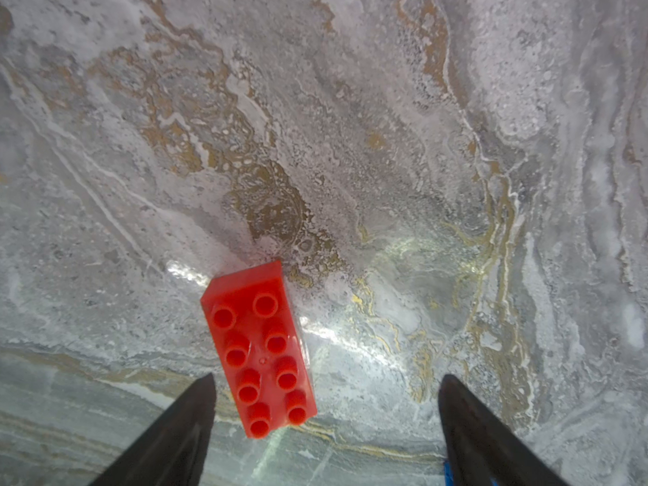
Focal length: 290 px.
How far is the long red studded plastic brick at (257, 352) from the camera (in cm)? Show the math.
Physical size ≈ 3.0 cm
Edge pixels: (222, 363), (298, 341)
Size in pixels = √((298 - 222)² + (363 - 341)²) = 79 px
Distance = focal length · physical size / size in pixels = 290 · 3.0 / 79 = 11.0 cm
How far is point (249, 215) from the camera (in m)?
0.125
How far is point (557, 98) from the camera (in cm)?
13.7
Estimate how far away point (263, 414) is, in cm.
11.9
